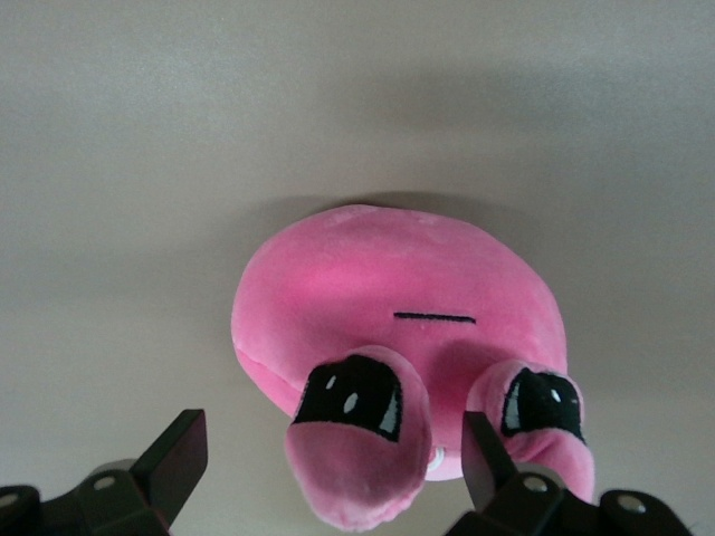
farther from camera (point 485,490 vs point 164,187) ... Point 164,187
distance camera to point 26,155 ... 275 mm
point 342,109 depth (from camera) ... 269 mm
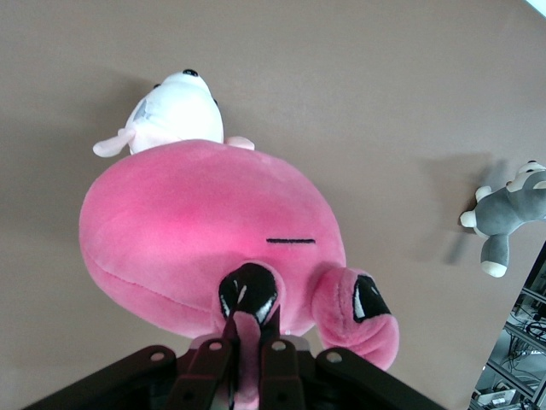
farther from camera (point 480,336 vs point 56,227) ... Point 480,336
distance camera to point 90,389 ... 95 mm
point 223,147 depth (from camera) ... 215 mm
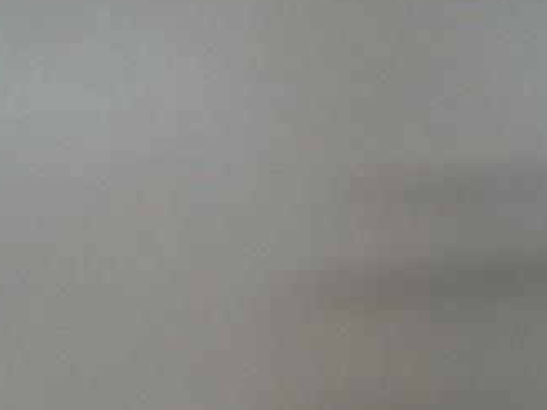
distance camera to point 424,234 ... 614 mm
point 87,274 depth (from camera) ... 623 mm
